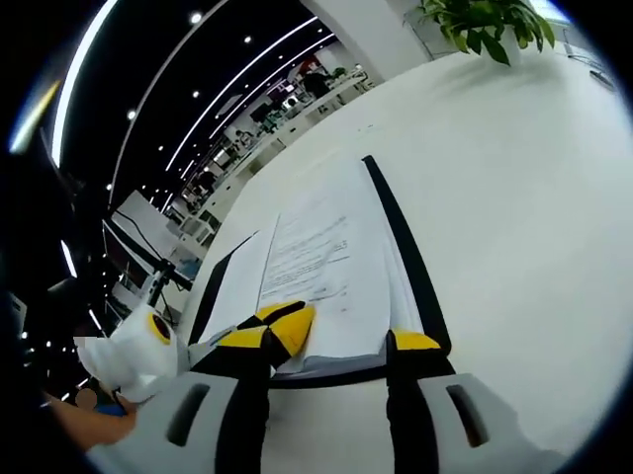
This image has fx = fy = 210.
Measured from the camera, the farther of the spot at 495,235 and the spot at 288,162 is the spot at 288,162.
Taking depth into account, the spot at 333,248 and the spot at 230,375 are 0.175 m apart.
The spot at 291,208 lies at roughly 0.379 m from the camera.
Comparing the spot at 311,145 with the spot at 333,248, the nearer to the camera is the spot at 333,248.
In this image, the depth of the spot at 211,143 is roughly 4.889 m.
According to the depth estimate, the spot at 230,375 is 0.063 m from the camera.
